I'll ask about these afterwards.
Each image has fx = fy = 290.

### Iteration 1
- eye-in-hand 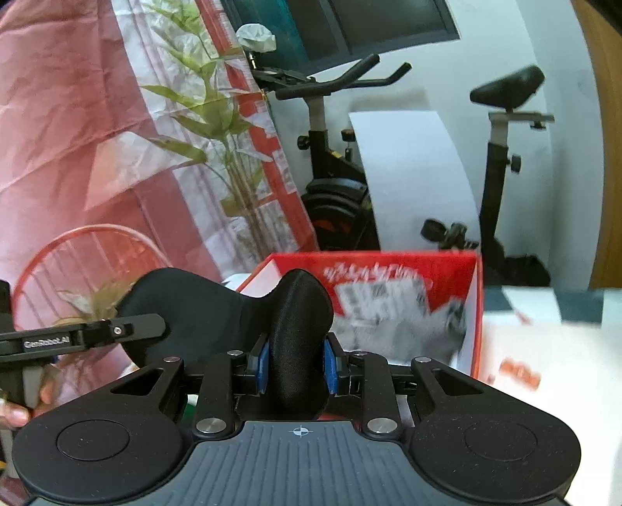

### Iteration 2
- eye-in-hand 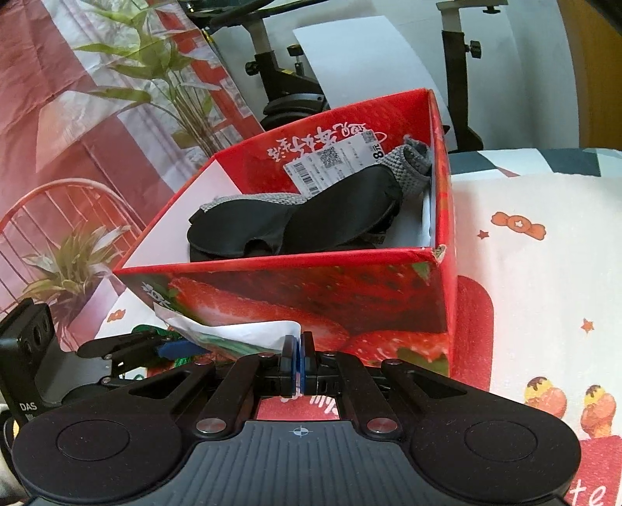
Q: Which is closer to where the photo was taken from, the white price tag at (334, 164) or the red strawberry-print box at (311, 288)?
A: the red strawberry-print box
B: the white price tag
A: A
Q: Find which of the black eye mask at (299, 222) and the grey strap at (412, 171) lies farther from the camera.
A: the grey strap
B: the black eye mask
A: B
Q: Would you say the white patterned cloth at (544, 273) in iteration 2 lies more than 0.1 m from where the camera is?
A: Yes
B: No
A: A
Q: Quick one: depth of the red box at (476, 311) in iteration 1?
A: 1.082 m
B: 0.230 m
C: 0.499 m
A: B
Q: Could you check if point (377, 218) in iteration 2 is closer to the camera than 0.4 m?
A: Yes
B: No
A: A
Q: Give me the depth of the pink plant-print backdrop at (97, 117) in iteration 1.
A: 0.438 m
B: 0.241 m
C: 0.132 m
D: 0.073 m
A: A
